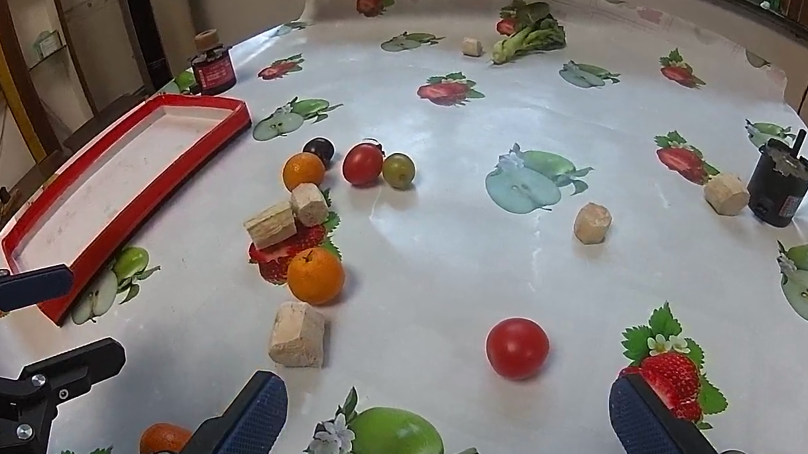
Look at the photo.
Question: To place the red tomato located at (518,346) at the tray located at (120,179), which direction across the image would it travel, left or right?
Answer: left

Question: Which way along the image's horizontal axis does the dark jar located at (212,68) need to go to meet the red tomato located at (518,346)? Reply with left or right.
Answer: right

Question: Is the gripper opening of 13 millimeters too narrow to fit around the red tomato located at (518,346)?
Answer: yes

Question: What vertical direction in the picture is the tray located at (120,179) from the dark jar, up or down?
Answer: down

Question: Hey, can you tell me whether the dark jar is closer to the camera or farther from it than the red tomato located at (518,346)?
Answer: farther

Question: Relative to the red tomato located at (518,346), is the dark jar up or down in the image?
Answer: up

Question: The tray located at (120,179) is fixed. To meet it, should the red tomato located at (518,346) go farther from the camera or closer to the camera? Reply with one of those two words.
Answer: farther

